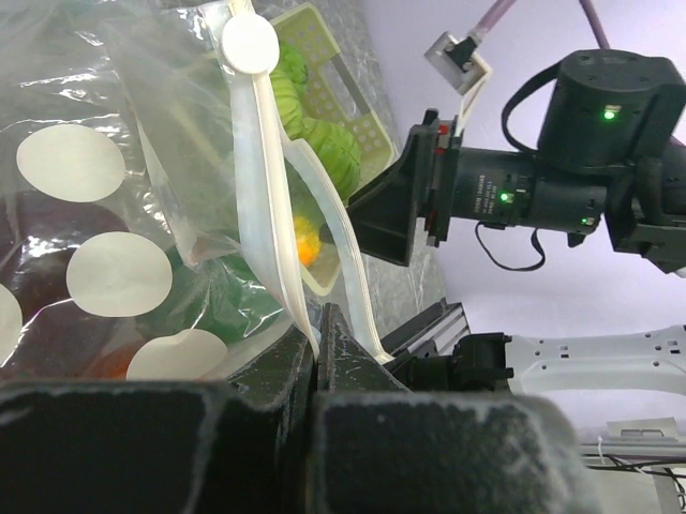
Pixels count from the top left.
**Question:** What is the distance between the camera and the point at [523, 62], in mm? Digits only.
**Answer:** 737

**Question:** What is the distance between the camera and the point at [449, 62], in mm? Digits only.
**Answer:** 294

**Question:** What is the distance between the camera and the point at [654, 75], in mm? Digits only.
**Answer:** 243

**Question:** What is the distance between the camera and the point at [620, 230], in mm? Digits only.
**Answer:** 295

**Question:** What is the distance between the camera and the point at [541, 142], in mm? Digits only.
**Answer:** 289

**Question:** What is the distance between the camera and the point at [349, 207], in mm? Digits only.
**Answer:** 330

